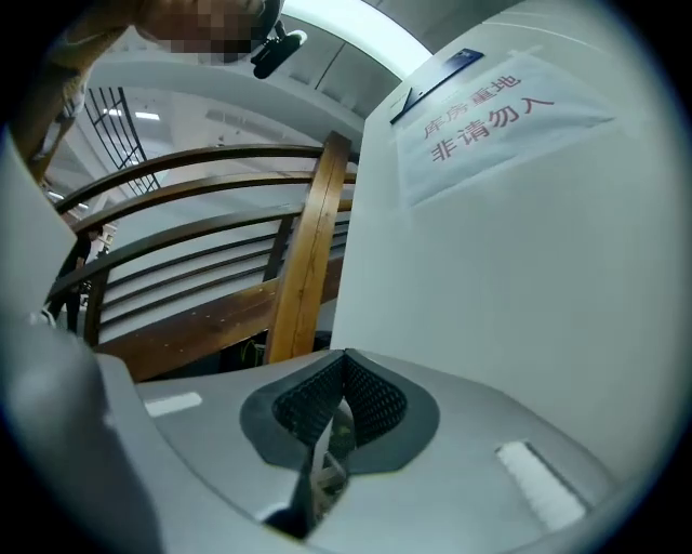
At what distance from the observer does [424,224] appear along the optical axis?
0.193 metres

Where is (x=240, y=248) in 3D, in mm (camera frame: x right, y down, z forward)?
(-1250, -300, 1726)

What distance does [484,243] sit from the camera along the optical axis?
0.406 ft

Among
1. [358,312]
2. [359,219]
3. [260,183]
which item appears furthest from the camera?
[260,183]

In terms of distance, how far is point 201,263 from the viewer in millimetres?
1460

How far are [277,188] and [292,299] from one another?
2005 mm

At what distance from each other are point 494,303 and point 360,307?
18.5 cm

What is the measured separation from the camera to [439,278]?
158 millimetres

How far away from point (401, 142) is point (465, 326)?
359 millimetres

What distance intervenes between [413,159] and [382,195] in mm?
87

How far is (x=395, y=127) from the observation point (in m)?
0.315

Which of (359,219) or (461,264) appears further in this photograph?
(359,219)

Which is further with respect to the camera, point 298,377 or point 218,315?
point 218,315

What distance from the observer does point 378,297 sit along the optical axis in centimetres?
23.0

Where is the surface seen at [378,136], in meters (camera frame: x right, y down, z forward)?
(0.092, -0.385, 0.376)

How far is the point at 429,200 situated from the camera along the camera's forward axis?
0.635ft

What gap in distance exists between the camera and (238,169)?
153.7cm

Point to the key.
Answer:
[328,448]
